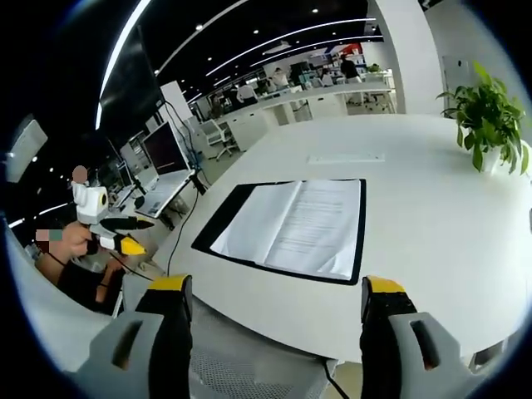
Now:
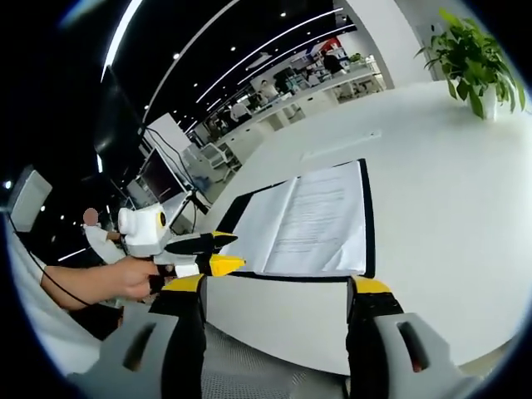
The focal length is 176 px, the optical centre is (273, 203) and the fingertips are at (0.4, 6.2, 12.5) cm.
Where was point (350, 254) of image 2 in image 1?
[342, 262]
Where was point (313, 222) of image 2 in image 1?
[313, 228]
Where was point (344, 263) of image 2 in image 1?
[336, 268]
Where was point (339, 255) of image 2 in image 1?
[333, 261]
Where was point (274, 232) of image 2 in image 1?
[276, 229]
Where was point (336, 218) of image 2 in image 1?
[333, 228]
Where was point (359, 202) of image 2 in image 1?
[355, 219]
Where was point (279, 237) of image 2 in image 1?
[281, 235]
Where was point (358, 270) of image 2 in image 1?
[346, 276]
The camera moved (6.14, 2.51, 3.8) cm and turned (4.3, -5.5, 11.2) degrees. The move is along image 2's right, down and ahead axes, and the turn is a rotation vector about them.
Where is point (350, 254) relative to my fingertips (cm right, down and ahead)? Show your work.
Match in image 1: (342, 262)
Lens distortion: too large to triangulate
Depth by eye ≈ 24.0 cm
Right of the camera ≈ 11.7 cm
Down from the camera ≈ 7.8 cm
Offset = (right, down, depth) - fingertips = (11.7, 7.8, 24.0) - (0.4, 6.2, 12.5) = (11.3, 1.6, 11.5) cm
Between the fingers? no
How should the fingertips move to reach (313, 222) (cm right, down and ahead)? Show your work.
Match in image 1: (313, 228)
Lens distortion: small
With the camera's turn undone = (313, 228) rotated by (-4.3, 5.5, -11.2) degrees = (337, 232)
Disparity in x = 337 - 313 = 24 px
Pixels from centre = 337 - 273 = 64 px
Depth = (focal length × move right - pixels from centre × move ahead) / disparity = (176 × 6.14 - 64 × 3.8) / 24 = (1080.64 - 243.2) / 24 = 837.44 / 24 = 34.9 cm
Right of the camera ≈ 8.3 cm
Down from the camera ≈ 3.9 cm
Offset = (right, down, depth) - fingertips = (8.3, 3.9, 34.9) - (0.4, 6.2, 12.5) = (7.9, -2.3, 22.4) cm
Between the fingers? no
